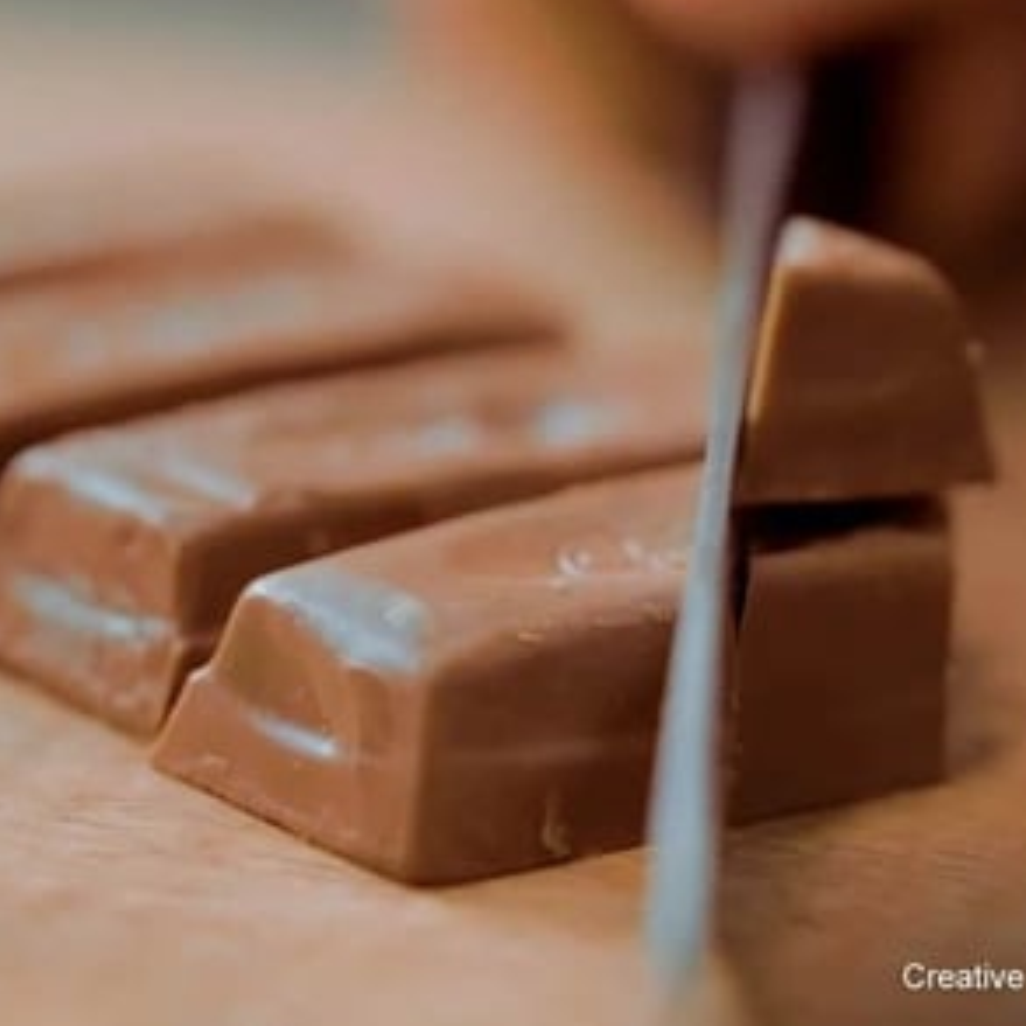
Comparing pixel (782, 681) and pixel (1020, 520), the smaller distance from the camera belongs to pixel (782, 681).
In camera coordinates, the knife seen at (716, 551) has a depth of 27.2 centimetres.
From where the picture was taken, pixel (414, 425) is about 30.9 centimetres away.
From where the picture was taken, pixel (71, 803) is about 28.1 centimetres away.
The estimated distance from the knife seen at (716, 551) to pixel (414, 425) is 4.2 centimetres.
